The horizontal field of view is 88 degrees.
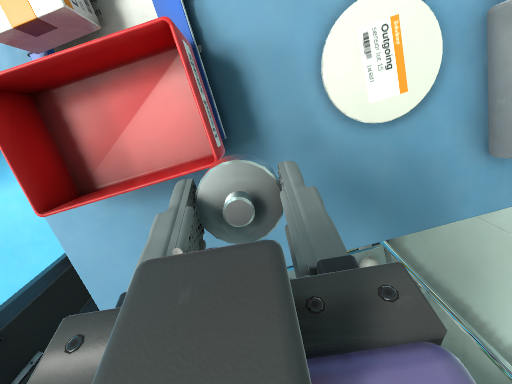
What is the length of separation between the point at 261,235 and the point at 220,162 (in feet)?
0.15

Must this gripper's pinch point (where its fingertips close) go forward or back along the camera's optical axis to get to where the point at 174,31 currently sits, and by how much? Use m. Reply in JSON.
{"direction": "forward", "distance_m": 0.030}

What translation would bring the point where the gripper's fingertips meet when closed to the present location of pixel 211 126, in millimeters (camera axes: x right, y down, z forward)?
(-27, -53, 64)

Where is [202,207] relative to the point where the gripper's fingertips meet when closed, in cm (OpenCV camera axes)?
(-1.9, 0.9, -1.6)

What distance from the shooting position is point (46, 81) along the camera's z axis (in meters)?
0.23

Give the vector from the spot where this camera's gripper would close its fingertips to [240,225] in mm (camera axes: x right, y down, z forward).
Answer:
(2, 18, -26)

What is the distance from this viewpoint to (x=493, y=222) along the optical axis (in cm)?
60.1

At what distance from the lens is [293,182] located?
12.9cm

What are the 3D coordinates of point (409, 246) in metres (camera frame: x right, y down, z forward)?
(0.604, 0.214, 1.053)

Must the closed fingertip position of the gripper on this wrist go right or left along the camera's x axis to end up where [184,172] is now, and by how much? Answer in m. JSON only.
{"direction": "left", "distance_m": 0.048}

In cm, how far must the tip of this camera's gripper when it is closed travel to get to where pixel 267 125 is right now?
14.8

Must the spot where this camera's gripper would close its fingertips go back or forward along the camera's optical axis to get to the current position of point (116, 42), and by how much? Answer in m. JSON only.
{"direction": "forward", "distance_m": 0.040}

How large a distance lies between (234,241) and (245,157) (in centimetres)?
4.7

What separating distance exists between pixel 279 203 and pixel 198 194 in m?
0.04

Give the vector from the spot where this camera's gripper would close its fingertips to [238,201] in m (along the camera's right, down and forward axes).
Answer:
(0.001, 0.006, -0.029)

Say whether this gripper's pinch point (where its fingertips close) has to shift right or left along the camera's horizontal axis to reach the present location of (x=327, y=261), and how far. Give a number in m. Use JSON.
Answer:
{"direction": "right", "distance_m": 0.032}

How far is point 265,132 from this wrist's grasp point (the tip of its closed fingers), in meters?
0.15

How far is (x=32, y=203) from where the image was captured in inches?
8.64

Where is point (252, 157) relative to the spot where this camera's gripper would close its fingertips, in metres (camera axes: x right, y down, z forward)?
(0.008, -0.018, -0.010)

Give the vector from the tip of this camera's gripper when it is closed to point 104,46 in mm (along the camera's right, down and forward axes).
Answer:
(-103, -107, 40)
